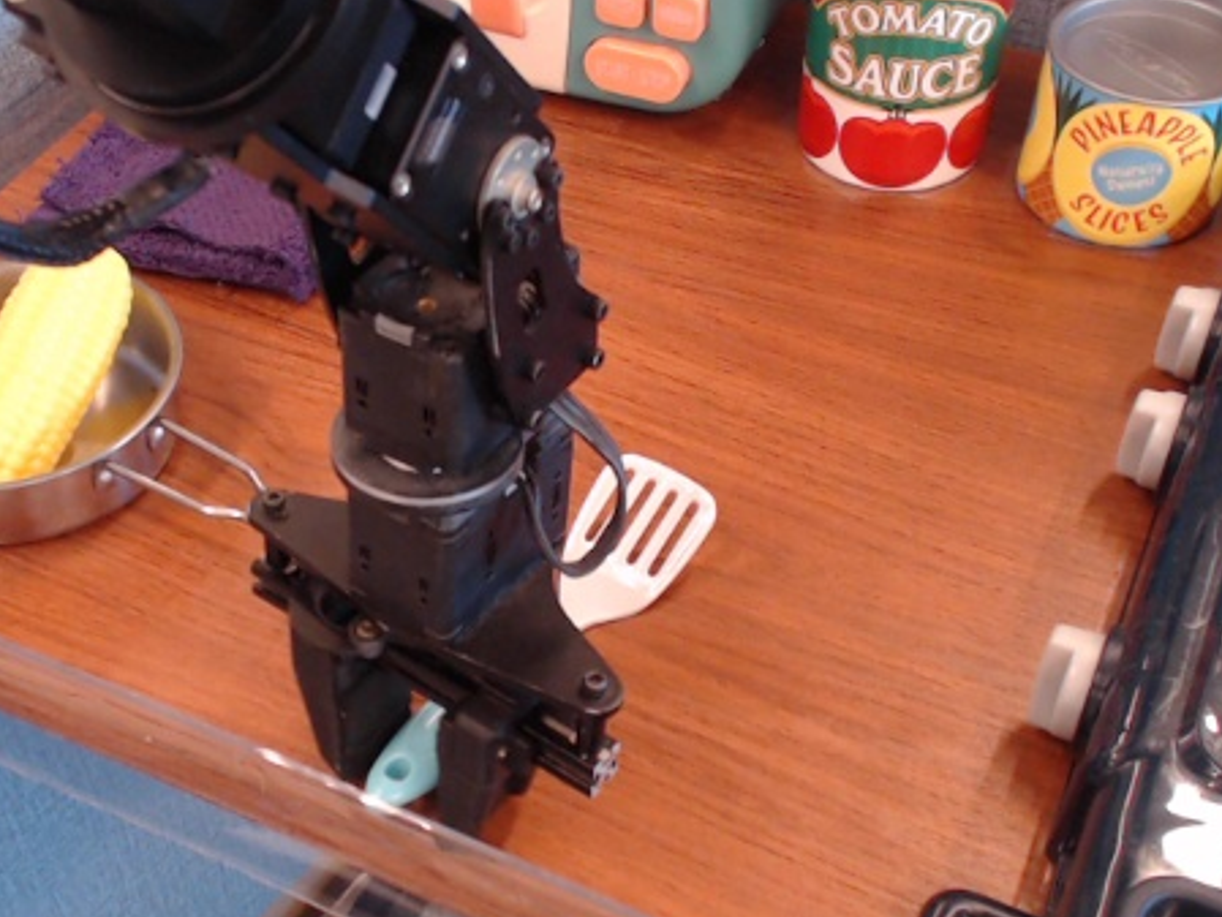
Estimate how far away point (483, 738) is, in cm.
35.7
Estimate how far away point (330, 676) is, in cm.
38.4
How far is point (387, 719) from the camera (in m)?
0.418
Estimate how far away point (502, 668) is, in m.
0.351
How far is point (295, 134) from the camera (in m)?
0.242
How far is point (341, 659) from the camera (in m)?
0.382
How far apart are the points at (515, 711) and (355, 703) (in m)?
0.056
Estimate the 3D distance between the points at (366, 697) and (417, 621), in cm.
5.5
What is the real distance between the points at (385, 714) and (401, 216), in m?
0.185
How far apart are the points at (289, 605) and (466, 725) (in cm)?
5.4
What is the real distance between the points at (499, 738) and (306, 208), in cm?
12.3
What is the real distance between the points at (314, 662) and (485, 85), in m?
0.165
